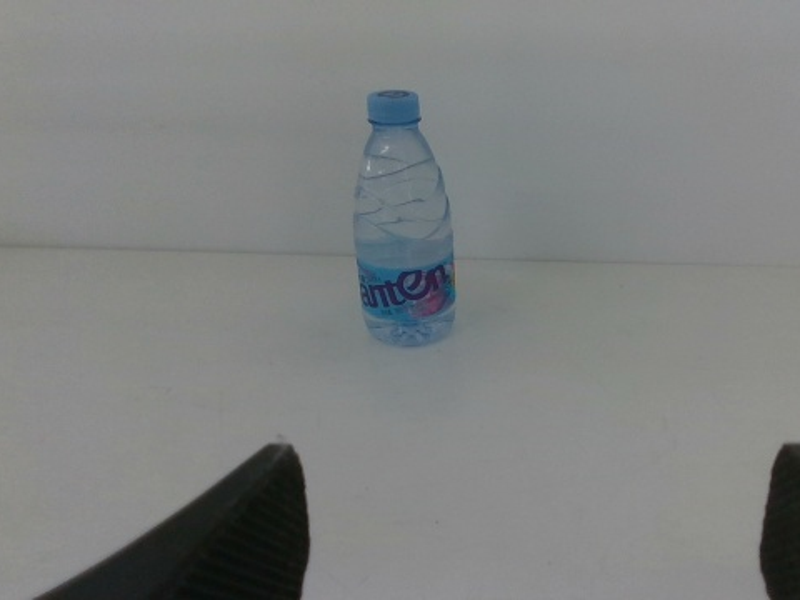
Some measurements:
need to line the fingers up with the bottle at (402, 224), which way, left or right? left
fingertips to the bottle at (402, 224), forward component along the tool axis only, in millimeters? 366 mm
